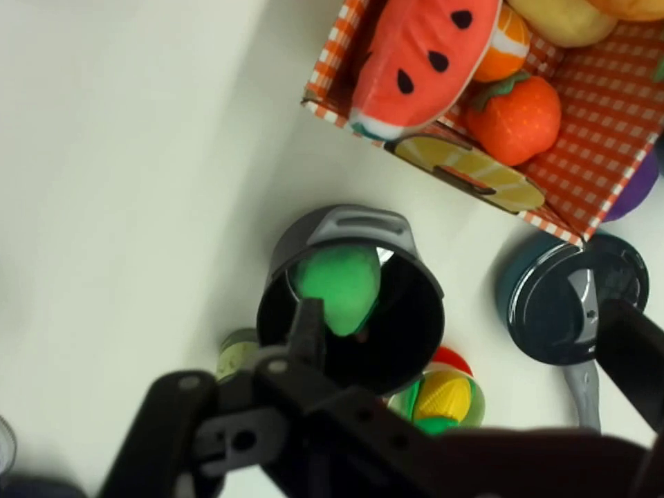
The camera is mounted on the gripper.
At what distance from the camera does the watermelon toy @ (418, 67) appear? Approximately 217mm.
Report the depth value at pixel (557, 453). Approximately 88mm.
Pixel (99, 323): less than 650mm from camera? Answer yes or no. Yes.
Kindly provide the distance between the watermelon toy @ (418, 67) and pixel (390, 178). Approximately 145mm.
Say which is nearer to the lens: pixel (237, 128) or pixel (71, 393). Pixel (237, 128).
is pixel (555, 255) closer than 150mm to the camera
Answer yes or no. No.
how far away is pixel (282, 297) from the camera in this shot Approximately 324mm.
